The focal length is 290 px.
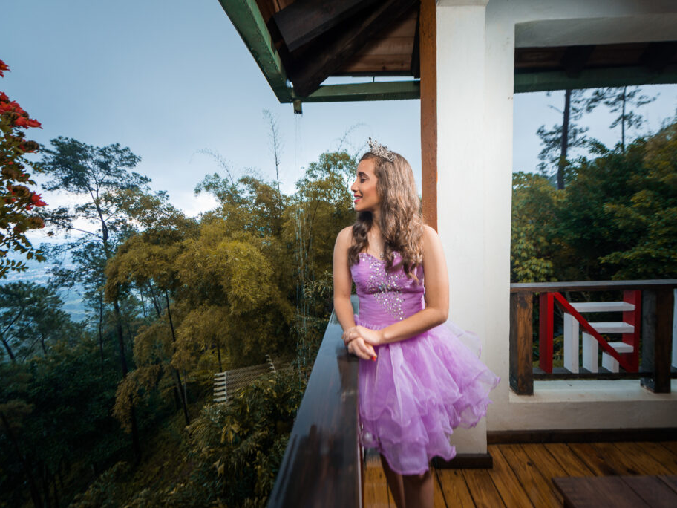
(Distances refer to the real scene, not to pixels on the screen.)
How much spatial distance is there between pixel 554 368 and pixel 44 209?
2051cm

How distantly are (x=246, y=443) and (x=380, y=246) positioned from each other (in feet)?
7.66

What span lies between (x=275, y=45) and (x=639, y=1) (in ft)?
6.65

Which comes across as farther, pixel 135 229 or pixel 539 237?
pixel 135 229

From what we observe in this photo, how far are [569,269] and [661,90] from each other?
11.7 ft

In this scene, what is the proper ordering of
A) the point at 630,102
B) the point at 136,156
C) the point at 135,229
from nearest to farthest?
the point at 630,102 < the point at 135,229 < the point at 136,156

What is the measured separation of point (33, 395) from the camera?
13152 millimetres

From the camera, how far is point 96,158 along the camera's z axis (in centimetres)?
1592

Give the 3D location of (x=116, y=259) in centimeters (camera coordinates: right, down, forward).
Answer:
(-768, 19, 1033)

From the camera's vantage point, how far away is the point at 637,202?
5.32 metres

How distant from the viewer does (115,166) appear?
52.8 feet

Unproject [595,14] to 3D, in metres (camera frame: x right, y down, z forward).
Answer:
(1.35, -1.26, 1.49)

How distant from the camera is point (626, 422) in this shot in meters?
1.76

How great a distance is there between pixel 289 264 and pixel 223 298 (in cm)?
245

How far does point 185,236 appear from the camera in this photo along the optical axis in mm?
10786

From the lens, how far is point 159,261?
32.2 ft

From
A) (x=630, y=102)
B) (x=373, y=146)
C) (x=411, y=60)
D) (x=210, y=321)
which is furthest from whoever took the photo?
(x=210, y=321)

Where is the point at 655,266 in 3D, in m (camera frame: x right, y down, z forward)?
(6.00, 0.23, 5.33)

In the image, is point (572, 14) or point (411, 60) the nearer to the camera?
point (572, 14)

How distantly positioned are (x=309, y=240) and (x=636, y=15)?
6.58m

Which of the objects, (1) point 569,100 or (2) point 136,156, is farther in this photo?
(2) point 136,156

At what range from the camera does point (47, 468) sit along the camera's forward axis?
1308 centimetres

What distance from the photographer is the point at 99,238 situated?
14.1 m
